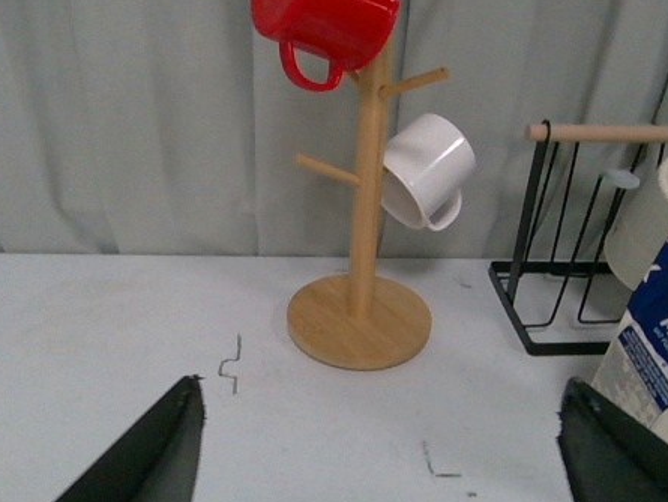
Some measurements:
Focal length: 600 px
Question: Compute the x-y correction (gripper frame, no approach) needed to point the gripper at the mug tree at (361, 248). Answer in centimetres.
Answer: Go 2.8cm to the right and 16.6cm down.

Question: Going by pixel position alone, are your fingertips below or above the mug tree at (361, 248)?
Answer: In the picture, the fingertips are below the mug tree at (361, 248).

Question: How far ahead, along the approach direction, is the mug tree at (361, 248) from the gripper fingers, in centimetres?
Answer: 34.2cm or so.

